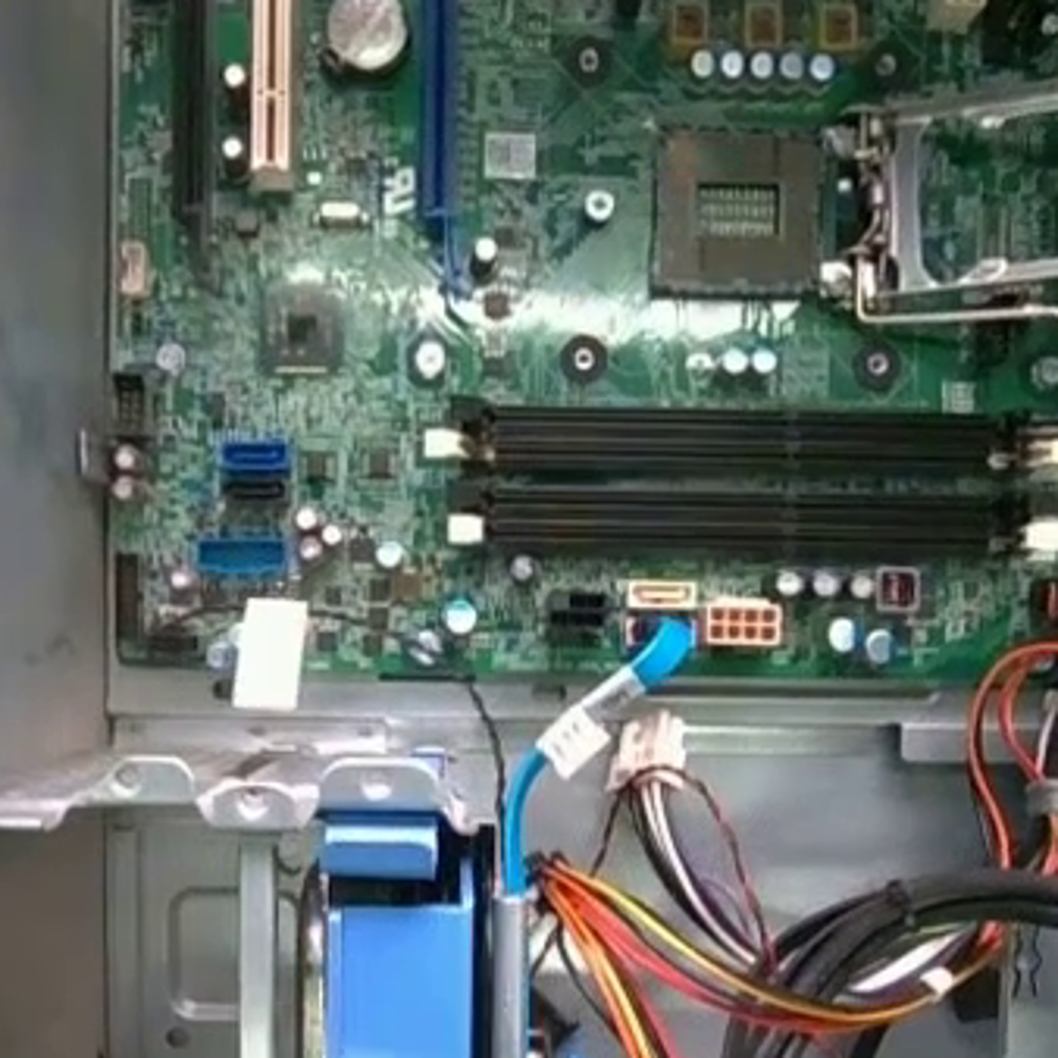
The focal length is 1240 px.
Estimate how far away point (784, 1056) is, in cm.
28.5
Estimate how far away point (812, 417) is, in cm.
31.2
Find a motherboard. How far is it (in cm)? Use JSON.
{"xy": [502, 370], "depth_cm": 31.7}
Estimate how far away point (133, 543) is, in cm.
32.0
